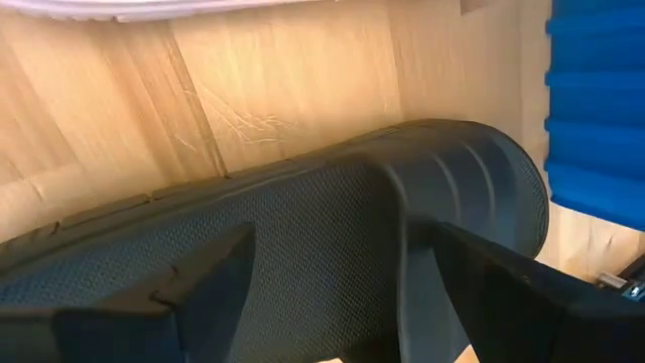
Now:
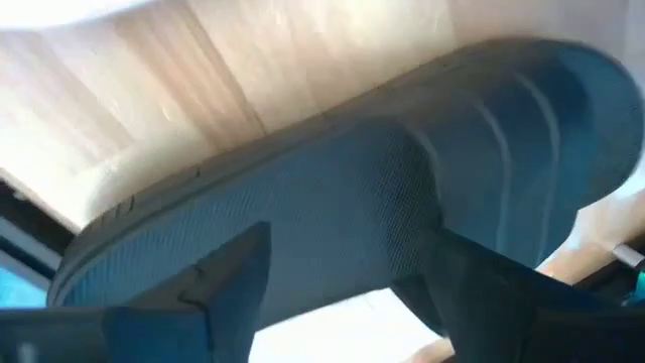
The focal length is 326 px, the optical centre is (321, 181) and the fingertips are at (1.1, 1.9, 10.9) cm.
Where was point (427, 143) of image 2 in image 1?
[395, 176]
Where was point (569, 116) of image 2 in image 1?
[500, 179]
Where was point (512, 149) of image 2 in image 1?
[461, 196]
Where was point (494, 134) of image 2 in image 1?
[448, 181]
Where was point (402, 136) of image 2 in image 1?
[370, 173]
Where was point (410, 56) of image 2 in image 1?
[367, 123]
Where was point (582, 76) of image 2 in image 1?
[504, 150]
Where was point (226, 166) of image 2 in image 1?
[188, 193]
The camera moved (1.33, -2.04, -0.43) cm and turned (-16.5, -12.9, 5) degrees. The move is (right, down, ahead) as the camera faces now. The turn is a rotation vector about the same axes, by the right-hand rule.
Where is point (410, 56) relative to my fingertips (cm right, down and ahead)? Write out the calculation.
In image 1: (367, 123)
Lens distortion: small
Corrected for the turn = (367, 123) rotated by (16.5, 12.9, -5) degrees = (445, 2)
Shift in y = 2 − 56 = -54 px
Pixels from centre = 2 − 181 = -179 px
Depth = (focal length × move down − pixels from centre × move ahead) / shift = (326 × (-2.04) − (-179) × (-0.43)) / (-54) = (-665.04 − 76.97) / (-54) = -742.01 / (-54) = 13.7 cm
Right of the camera = (x − centre x) × depth / focal length = (410 − 321) × 13.7 / 326 = 3.7 cm
Down from the camera = (y − centre y) × depth / focal length = (56 − 181) × 13.7 / 326 = -5.3 cm
From the fingertips = (right, down, depth) − fingertips = (3.7, -5.3, 13.7) − (1.1, 1.9, 10.9) = (2.6, -7.2, 2.8) cm
Between the fingers? no
